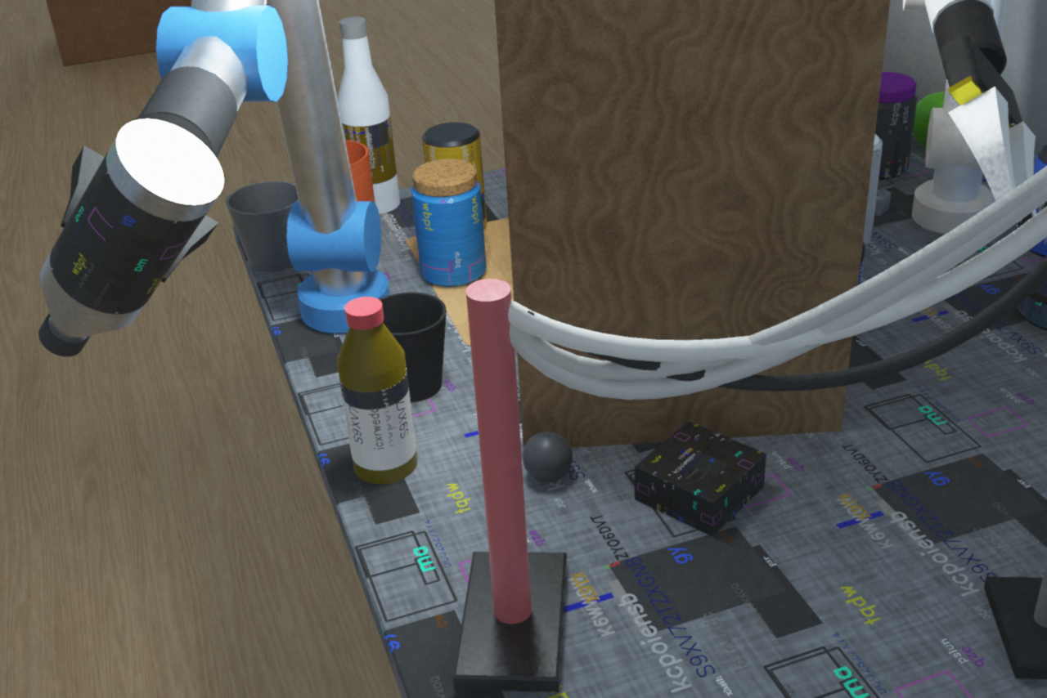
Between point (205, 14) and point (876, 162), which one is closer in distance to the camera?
point (205, 14)

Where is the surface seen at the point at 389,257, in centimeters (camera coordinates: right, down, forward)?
(-15.3, -10.4, 138.6)

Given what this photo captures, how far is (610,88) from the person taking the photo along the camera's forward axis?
891mm

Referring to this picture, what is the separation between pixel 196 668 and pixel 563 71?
1173 mm

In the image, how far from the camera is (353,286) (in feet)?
4.082

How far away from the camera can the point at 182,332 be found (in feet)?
8.217

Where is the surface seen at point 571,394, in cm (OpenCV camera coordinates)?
(4.1, 3.9, 103.8)

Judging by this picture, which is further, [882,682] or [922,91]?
[922,91]

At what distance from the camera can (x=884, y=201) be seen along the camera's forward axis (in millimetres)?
1407

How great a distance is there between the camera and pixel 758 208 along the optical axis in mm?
948

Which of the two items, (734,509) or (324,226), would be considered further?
(324,226)

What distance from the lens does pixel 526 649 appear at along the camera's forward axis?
851 mm

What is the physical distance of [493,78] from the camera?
3676 millimetres

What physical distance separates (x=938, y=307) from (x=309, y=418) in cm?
64.0

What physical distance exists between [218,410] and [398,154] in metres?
1.181

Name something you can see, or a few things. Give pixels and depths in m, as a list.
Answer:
- bottle (367,112): 1.413 m

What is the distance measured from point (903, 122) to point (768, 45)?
2.089 ft

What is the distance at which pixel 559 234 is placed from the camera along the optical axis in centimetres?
95.4
